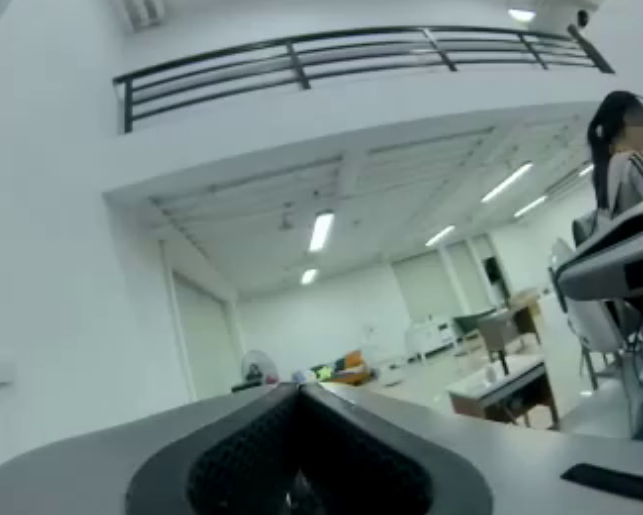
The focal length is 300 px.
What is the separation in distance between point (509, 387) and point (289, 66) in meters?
2.995

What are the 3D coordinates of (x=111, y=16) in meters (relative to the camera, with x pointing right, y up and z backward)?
(-2.227, 2.610, -2.188)

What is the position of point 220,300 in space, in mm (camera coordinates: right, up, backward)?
(-2041, -888, -5843)

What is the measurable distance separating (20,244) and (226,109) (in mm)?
1597

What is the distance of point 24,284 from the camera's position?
2.904ft

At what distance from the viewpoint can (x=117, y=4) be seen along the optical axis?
2.179m

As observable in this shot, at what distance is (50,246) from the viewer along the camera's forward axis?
1.101 m

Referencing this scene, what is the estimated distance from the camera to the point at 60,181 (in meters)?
1.249

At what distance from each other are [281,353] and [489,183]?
17.826 feet

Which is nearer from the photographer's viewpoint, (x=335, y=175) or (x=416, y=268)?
(x=335, y=175)

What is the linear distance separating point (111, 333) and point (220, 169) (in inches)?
50.95

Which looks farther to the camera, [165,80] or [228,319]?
[228,319]

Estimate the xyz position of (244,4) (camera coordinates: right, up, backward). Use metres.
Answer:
(-0.874, 3.056, -2.831)

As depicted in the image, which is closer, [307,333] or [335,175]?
[335,175]

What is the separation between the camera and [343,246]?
18.481 ft

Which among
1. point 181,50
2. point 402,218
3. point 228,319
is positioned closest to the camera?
point 181,50

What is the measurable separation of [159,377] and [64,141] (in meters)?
1.752

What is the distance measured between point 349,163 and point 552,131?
10.851 ft

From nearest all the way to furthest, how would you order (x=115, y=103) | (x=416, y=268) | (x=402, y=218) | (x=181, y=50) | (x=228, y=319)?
(x=115, y=103)
(x=181, y=50)
(x=402, y=218)
(x=228, y=319)
(x=416, y=268)

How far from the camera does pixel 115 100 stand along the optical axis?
2.189 m

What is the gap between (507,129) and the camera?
296.3 cm

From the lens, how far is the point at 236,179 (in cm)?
262.8

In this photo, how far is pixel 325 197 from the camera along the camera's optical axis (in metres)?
3.489
